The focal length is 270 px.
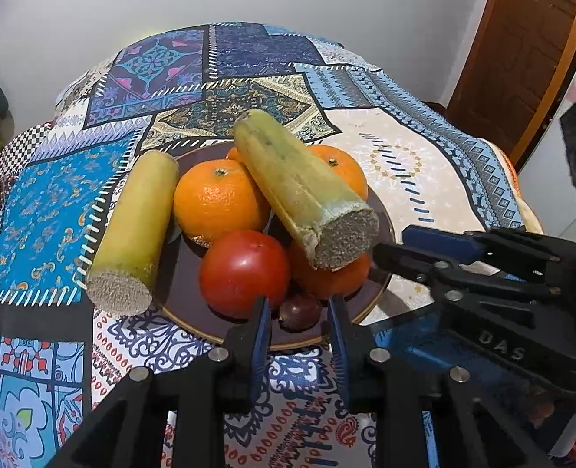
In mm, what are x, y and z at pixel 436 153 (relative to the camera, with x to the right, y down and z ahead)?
(161, -89, 250)

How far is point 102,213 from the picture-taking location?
7.17 inches

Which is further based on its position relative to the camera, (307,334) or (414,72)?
(414,72)

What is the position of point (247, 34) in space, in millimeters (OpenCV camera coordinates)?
(-92, -426, 452)

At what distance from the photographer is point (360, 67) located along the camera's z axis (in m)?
0.423

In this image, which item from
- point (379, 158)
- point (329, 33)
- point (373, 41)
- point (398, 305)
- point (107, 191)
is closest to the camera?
point (398, 305)

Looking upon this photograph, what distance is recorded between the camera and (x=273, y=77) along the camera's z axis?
0.382 metres

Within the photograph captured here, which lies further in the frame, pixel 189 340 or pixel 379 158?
pixel 379 158

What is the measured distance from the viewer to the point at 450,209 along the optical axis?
219 mm

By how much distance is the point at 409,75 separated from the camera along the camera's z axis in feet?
5.085

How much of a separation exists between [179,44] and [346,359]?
0.549m

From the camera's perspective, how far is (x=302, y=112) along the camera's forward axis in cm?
34.1

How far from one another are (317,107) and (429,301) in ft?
0.971

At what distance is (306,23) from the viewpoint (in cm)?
108.1

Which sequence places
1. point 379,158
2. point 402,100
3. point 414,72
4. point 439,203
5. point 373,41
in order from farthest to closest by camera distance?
point 414,72
point 373,41
point 402,100
point 379,158
point 439,203

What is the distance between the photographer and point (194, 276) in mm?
159

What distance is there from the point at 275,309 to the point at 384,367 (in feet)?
0.256

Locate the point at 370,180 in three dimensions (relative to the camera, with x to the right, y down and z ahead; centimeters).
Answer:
(7.7, -5.0, 24.0)

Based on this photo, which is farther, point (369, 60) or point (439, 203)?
point (369, 60)

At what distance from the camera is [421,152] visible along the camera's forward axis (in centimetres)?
25.2

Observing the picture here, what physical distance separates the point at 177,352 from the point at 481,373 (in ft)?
0.655

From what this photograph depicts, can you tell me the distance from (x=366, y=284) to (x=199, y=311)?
10.4cm

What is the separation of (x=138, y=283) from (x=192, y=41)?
1.612 ft
